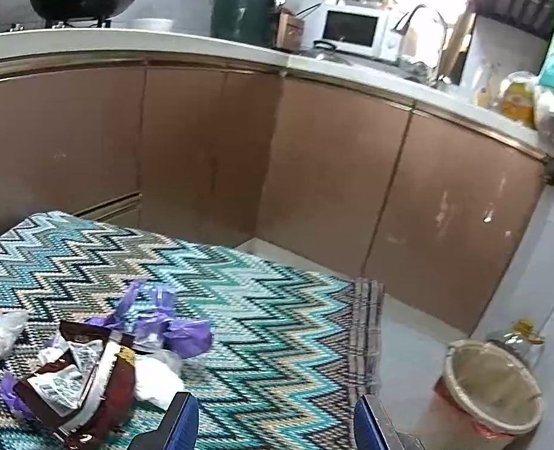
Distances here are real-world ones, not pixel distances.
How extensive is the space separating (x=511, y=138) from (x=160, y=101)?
0.947 meters

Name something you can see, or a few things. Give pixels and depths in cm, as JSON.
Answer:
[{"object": "purple plastic bag", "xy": [175, 326], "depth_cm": 31.7}, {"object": "dark red snack wrapper", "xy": [81, 395], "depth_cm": 23.2}, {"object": "white tissue", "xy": [156, 380], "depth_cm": 29.8}, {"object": "tan waste bin", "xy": [492, 383], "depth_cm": 75.7}, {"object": "zigzag tablecloth", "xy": [267, 329], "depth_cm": 41.3}]

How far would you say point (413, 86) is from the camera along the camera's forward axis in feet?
3.364

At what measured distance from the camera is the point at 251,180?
1302 millimetres

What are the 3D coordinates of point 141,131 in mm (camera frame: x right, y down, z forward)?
(-300, -222, 786)

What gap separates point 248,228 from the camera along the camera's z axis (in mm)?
1416

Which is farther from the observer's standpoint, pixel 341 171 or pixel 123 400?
pixel 341 171

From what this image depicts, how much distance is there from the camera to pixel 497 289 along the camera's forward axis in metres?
1.031

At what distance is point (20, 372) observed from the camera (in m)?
0.280

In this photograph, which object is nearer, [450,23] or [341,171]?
[341,171]

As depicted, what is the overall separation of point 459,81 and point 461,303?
3.202 feet

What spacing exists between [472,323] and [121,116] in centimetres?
121.2

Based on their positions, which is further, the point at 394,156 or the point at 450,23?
the point at 450,23

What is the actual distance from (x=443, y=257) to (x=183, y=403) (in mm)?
1169

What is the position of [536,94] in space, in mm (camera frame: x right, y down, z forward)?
(659, -384, 754)

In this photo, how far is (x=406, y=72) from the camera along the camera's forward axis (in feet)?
4.805

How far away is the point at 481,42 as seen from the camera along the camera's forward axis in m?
1.307

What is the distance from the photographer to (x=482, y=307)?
1.088 m
